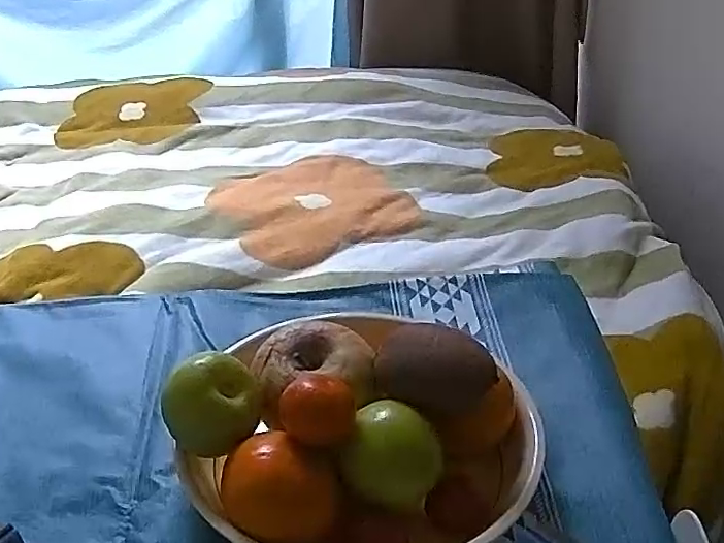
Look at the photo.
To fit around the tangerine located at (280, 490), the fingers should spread 2.4 inches.
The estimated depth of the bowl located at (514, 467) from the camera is 15.8 inches.
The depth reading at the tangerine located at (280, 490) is 14.1 inches.
